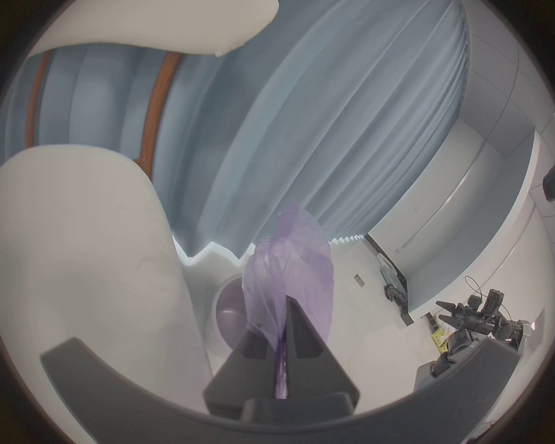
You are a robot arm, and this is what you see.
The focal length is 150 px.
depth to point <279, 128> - 383 millimetres
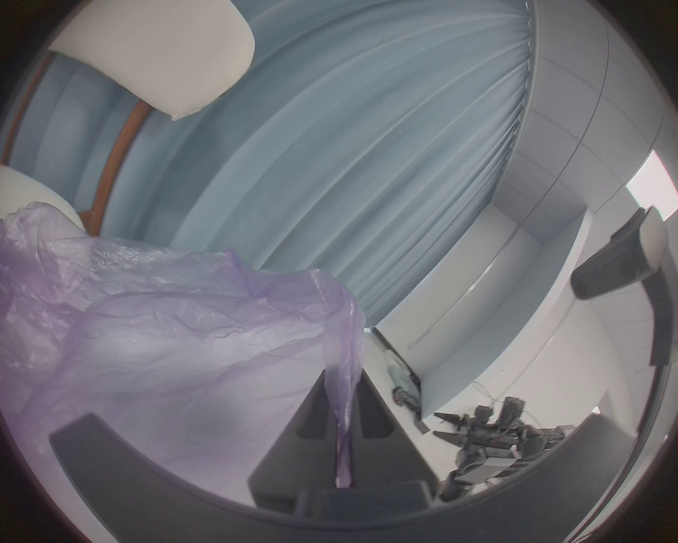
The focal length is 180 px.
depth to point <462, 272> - 2350 millimetres
